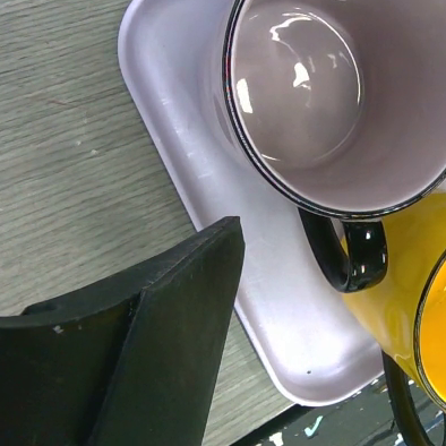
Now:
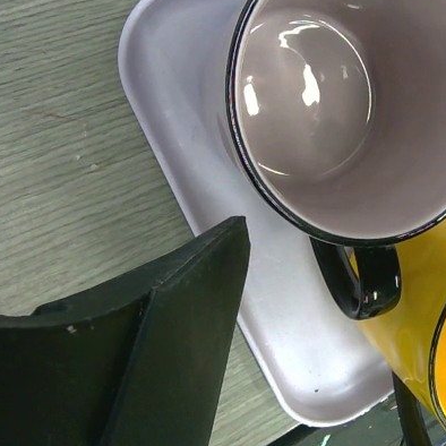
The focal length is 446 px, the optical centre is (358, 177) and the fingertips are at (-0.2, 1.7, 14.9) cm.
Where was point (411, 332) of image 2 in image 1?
[398, 309]
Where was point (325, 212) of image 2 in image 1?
[316, 189]
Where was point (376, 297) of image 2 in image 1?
[364, 270]
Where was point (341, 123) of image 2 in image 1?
[332, 111]
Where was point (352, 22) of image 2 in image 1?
[340, 13]
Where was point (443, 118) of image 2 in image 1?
[426, 101]
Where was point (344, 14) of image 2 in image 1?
[332, 6]
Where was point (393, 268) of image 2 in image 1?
[380, 243]
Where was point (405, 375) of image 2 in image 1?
[395, 352]
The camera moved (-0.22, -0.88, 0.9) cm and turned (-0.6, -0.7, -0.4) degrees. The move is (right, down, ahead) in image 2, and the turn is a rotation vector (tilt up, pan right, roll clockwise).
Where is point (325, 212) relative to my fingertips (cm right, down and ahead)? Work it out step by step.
Match in image 1: (316, 189)
Lens distortion: small
Corrected for the turn = (316, 189) rotated by (0.6, 0.7, 0.4) degrees = (321, 184)
Shift in y = 184 − 212 = -28 px
Pixels from centre = 184 − 177 = 7 px
Depth = (focal length × move down − pixels from centre × move ahead) ÷ shift = (446 × (-0.88) − 7 × 0.9) ÷ (-28) = (-392.48 − 6.3) ÷ (-28) = -398.78 ÷ (-28) = 14.2 cm
Right of the camera = (x − centre x) × depth ÷ focal length = (325 − 358) × 14.2 ÷ 446 = -1.1 cm
Down from the camera = (y − centre y) × depth ÷ focal length = (212 − 177) × 14.2 ÷ 446 = 1.1 cm
Offset = (right, down, depth) − fingertips = (-1.1, 1.1, 14.2) − (-0.2, 1.7, 14.9) = (-0.9, -0.6, -0.7) cm
If I closed now, would that point be between the fingertips? yes
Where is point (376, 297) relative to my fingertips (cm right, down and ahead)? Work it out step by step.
Match in image 1: (364, 270)
Lens distortion: small
Corrected for the turn = (364, 270) rotated by (0.6, 0.7, 0.4) degrees = (369, 265)
Shift in y = 265 − 297 = -32 px
Pixels from centre = 265 − 177 = 88 px
Depth = (focal length × move down − pixels from centre × move ahead) ÷ shift = (446 × (-0.88) − 88 × 0.9) ÷ (-32) = (-392.48 − 79.2) ÷ (-32) = -471.68 ÷ (-32) = 14.7 cm
Right of the camera = (x − centre x) × depth ÷ focal length = (376 − 358) × 14.7 ÷ 446 = 0.6 cm
Down from the camera = (y − centre y) × depth ÷ focal length = (297 − 177) × 14.7 ÷ 446 = 4.0 cm
Offset = (right, down, depth) − fingertips = (0.6, 4.0, 14.7) − (-0.2, 1.7, 14.9) = (0.8, 2.3, -0.2) cm
If I closed now, would that point be between the fingertips? maybe
